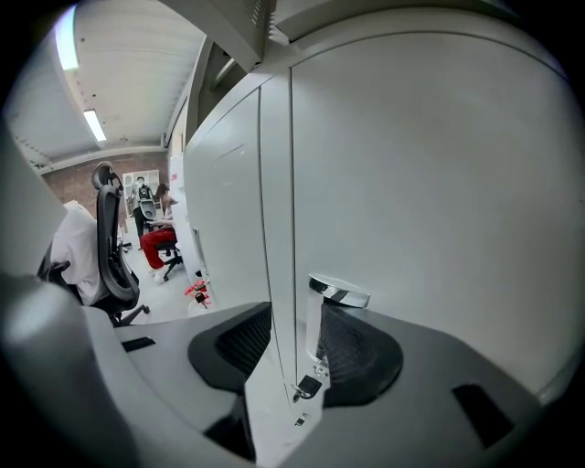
### Tell me the distance from the viewpoint to the spot at (189, 205).
about 25.7 cm

### Tell me the distance from the viewpoint to the spot at (237, 175).
about 11.9 cm

### Tell me the distance from the viewpoint to the spot at (261, 252).
about 12.1 cm

### Tell me the distance from the viewpoint to the spot at (211, 250).
about 21.3 cm

### Tell me the distance from the viewpoint to the spot at (286, 254).
about 10.2 cm

